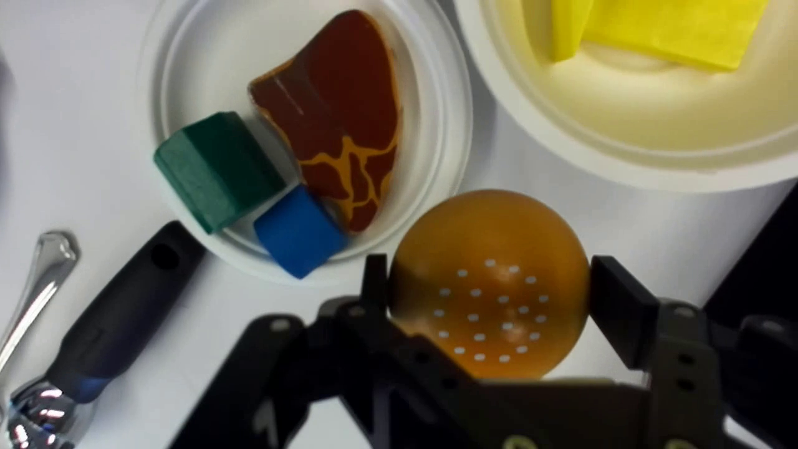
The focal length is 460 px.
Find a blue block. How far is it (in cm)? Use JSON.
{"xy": [300, 230], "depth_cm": 19.9}
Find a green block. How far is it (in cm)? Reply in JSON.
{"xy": [219, 168], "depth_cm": 18.4}
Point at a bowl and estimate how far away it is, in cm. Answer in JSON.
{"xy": [623, 166], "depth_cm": 17.2}
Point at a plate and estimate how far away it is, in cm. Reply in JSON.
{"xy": [452, 119], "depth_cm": 19.0}
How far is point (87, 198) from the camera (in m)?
0.237
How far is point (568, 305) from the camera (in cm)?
14.6
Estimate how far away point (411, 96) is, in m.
0.196
